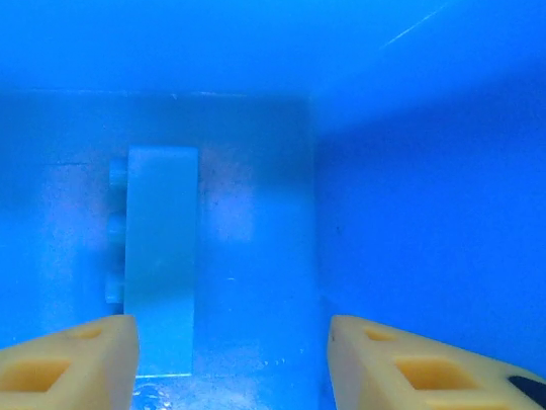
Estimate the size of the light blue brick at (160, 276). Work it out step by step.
Physical size ≈ 6.2 cm
Endpoints: (157, 376), (164, 147)
Size in the image = √((164 - 157)² + (376 - 147)²) = 229 px
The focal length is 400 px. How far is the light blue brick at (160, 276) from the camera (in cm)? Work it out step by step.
Depth = focal length · physical size / size in the image = 400 · 6.2 / 229 = 10.8 cm
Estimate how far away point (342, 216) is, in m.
0.130
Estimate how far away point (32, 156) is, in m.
0.128
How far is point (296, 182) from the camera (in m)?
0.143
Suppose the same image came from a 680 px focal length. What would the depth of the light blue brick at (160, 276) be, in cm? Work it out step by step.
Depth = focal length · physical size / size in the image = 680 · 6.2 / 229 = 18.4 cm
